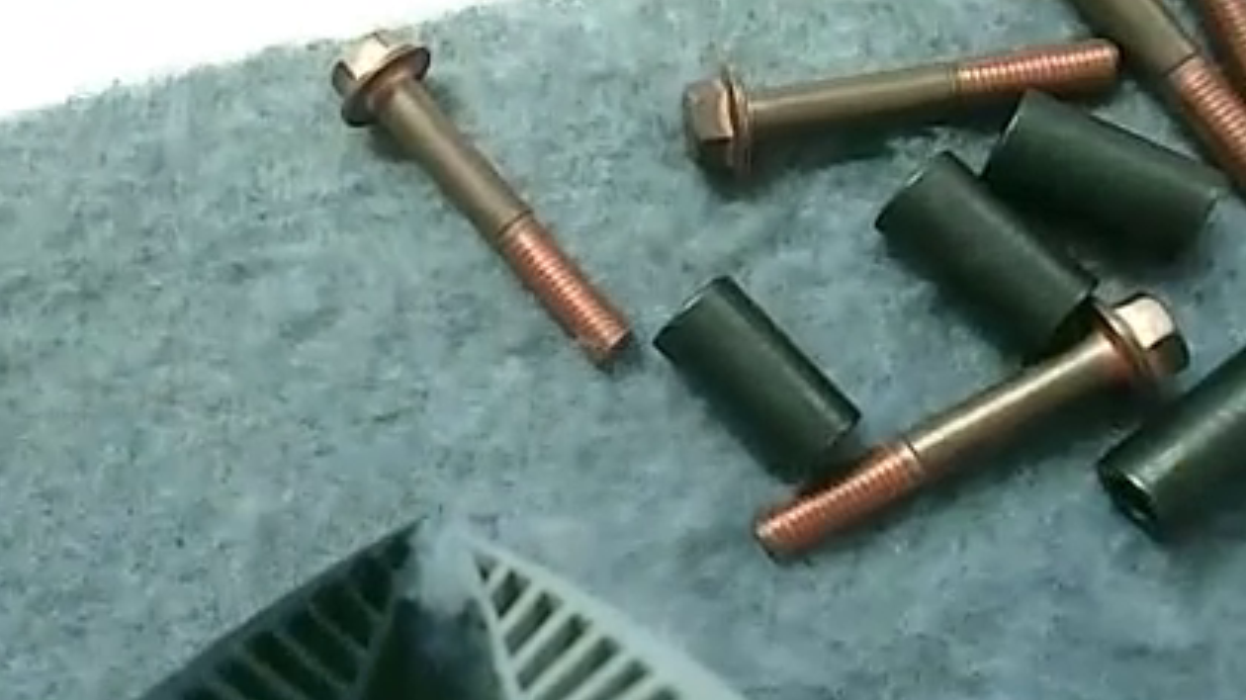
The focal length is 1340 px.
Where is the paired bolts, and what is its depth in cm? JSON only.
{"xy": [1152, 28], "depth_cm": 23.1}
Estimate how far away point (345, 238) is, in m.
0.26
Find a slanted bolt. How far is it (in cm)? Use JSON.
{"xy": [980, 428], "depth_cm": 22.4}
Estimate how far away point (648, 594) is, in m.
0.24
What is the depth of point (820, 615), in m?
0.23
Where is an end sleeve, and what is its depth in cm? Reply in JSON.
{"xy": [1217, 434], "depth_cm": 21.3}
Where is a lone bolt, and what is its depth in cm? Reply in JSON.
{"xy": [482, 194], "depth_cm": 24.5}
